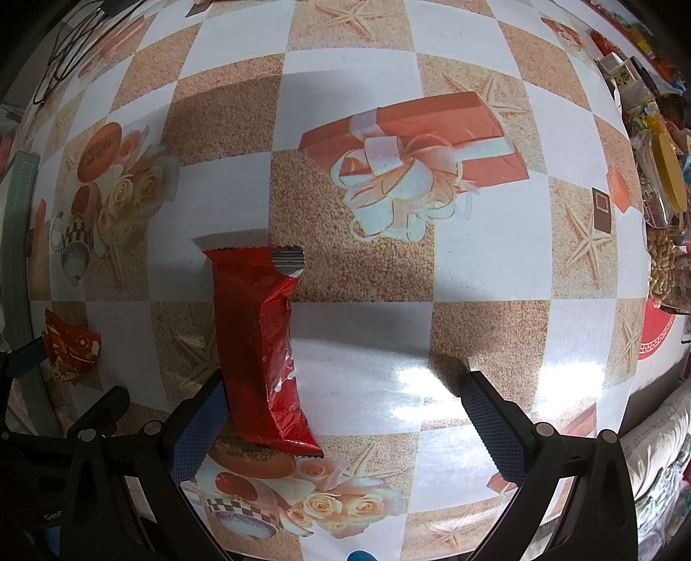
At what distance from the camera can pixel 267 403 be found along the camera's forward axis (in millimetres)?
110

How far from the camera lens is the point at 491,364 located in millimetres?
137

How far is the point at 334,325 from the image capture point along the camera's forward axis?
0.134 meters

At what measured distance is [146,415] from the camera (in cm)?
14.3

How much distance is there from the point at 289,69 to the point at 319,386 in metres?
0.188

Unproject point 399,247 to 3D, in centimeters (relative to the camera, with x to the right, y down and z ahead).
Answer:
(2.6, -2.3, 13.0)

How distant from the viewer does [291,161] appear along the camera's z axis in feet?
0.407

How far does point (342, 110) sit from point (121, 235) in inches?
6.33

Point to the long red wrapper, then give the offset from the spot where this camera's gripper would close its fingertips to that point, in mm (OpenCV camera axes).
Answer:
(259, 341), offset (-38, -17, -22)

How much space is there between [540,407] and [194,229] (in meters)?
0.250

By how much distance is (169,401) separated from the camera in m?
0.141

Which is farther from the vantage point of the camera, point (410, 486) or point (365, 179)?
point (410, 486)

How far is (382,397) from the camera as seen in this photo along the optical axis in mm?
139

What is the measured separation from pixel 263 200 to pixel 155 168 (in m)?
0.084

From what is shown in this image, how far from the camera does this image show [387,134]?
0.122 meters

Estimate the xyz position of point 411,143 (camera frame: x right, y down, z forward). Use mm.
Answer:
(34, -80, 123)
